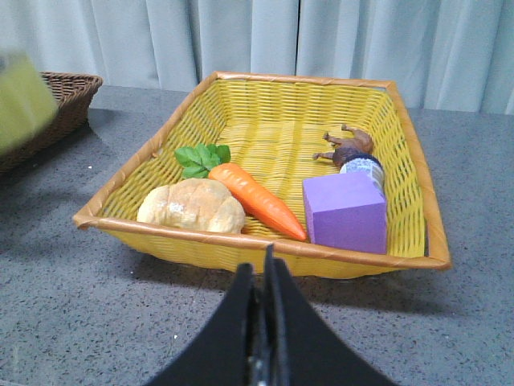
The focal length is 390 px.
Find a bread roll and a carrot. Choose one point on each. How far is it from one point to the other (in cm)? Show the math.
Bread roll: pixel (191, 208), depth ≈ 35.4 cm
Carrot: pixel (258, 200), depth ≈ 39.8 cm
Offset across the image ≈ 6.0 cm
Depth offset = 39.8 - 35.4 = 4.4 cm
Distance = sqrt(offset across the image^2 + depth offset^2) = sqrt(6.0^2 + 4.4^2) = 7.4 cm
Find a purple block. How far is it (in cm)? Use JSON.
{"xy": [343, 213], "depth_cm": 32.5}
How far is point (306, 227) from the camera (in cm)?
39.2
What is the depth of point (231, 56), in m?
0.765
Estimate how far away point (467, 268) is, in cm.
37.0
